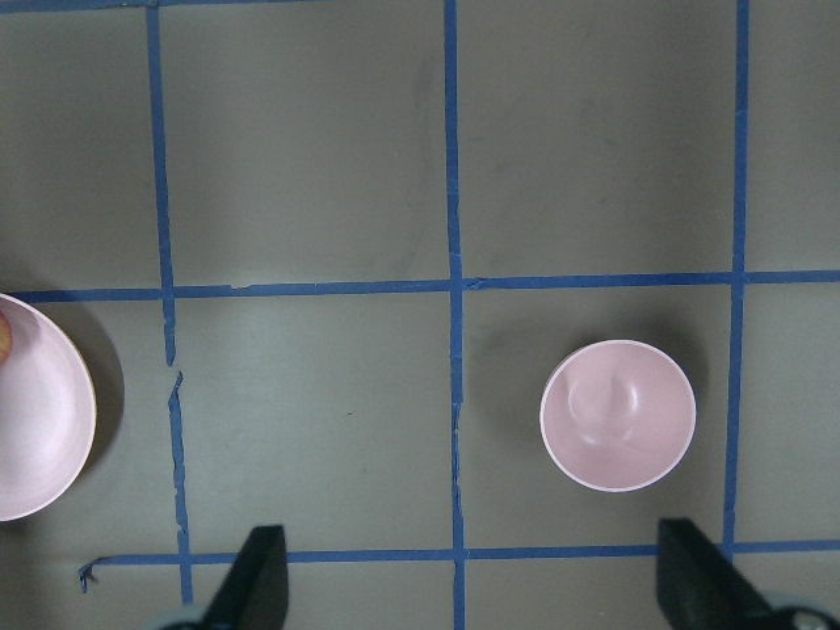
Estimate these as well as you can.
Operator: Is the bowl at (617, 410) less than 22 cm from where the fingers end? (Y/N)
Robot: N
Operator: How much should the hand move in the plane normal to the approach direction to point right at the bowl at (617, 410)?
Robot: 15.2 cm right; 6.0 cm down
